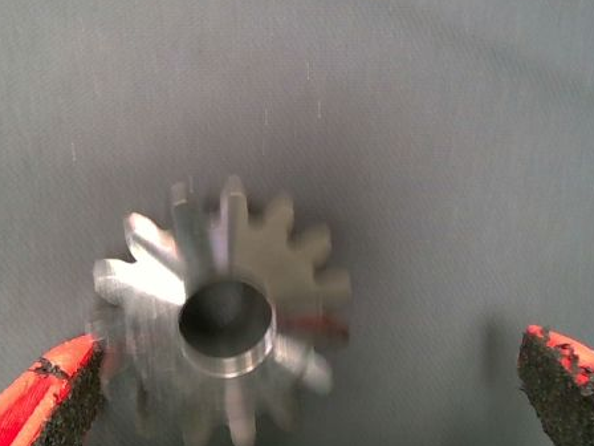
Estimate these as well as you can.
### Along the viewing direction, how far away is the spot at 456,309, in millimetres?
Roughly 121 millimetres

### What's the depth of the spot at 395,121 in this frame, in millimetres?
Roughly 114 millimetres

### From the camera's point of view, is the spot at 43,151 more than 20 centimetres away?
No

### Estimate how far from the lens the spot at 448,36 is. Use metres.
Roughly 0.115 metres

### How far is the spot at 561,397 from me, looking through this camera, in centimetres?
Roughly 8.7 centimetres

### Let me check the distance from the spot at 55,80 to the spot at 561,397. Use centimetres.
Roughly 10.7 centimetres

